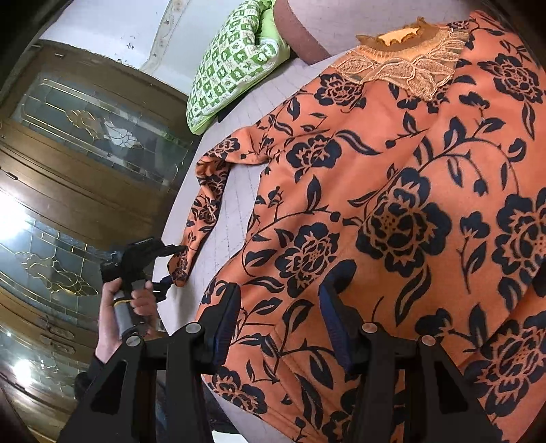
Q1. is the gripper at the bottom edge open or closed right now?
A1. It's open, with a clear gap between its fingers.

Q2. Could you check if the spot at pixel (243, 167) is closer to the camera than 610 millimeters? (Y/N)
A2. Y

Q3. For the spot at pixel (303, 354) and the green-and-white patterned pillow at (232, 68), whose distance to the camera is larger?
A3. green-and-white patterned pillow at (232, 68)

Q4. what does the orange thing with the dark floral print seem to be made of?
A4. It seems to be made of soft, thin fabric.

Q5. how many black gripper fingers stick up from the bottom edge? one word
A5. Two

